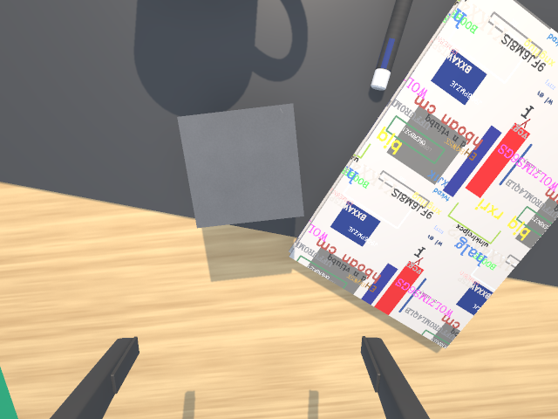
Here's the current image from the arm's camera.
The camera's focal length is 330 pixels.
**Question:** Pixel (x=14, y=26) is how far from the camera? Round it.
**Answer:** ~21 cm.

**Question:** distance camera the book seen at (x=448, y=175)
Round it.
**Answer:** ~23 cm.

**Question:** Find which of pixel (x=350, y=93) and the cube seen at (x=242, y=165) lies farther from the camera.
**Answer:** Pixel (x=350, y=93).

